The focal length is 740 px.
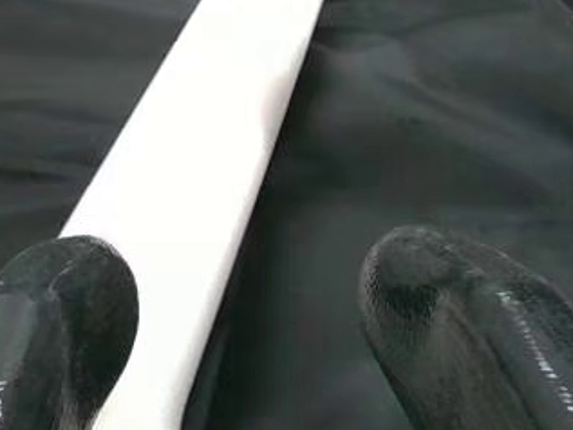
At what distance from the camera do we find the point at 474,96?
21.9 cm

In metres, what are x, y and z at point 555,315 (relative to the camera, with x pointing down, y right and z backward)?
(0.009, 0.025, -0.073)

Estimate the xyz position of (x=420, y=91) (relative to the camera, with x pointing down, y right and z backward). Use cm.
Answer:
(-3.6, 3.8, -22.0)

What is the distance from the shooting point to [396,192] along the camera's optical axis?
0.647ft

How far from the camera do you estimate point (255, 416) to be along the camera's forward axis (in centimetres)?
14.6

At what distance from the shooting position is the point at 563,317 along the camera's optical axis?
7.4cm

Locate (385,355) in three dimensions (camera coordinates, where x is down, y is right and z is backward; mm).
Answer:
(19, 13, -102)

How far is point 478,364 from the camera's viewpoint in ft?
0.241

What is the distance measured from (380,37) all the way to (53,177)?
0.116 m

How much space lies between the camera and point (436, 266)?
86 mm

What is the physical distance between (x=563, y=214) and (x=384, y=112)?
5.3cm

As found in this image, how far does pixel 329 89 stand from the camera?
0.214m

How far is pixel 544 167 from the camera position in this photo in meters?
0.200

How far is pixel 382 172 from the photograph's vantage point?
0.201 metres
